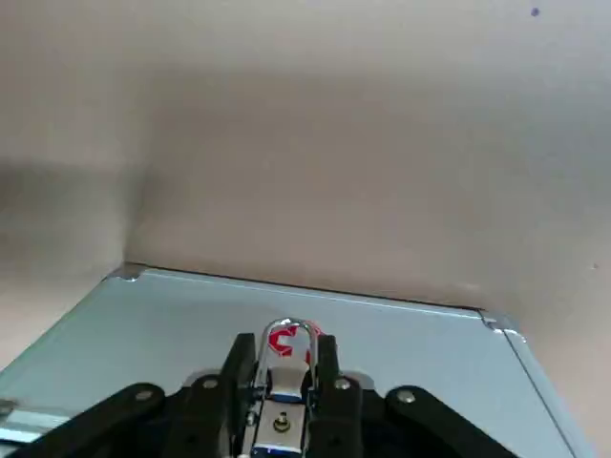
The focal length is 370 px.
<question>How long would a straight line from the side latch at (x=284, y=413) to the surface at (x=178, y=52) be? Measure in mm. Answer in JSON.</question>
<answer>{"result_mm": 173}</answer>
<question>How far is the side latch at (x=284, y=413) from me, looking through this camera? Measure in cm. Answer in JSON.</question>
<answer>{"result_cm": 13.4}</answer>
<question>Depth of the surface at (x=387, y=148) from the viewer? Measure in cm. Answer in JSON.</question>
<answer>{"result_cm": 19.3}</answer>
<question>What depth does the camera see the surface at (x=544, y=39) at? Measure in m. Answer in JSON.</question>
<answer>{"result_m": 0.165}</answer>
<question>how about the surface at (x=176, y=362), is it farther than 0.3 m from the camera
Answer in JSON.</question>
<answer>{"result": false}</answer>
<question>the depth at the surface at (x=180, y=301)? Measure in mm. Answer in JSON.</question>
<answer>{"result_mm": 204}</answer>
